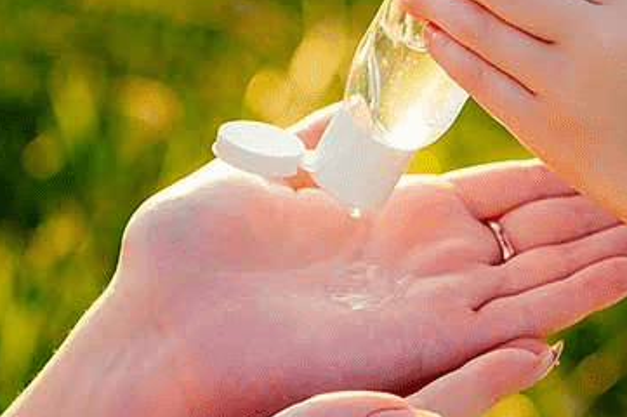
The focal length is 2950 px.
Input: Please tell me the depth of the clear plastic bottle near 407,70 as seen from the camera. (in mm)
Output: ~859 mm.
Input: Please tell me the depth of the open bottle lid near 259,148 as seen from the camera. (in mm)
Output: ~821 mm.
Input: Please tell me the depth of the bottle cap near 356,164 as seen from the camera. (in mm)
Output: ~831 mm.
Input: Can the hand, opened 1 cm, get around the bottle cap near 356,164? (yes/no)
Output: No.
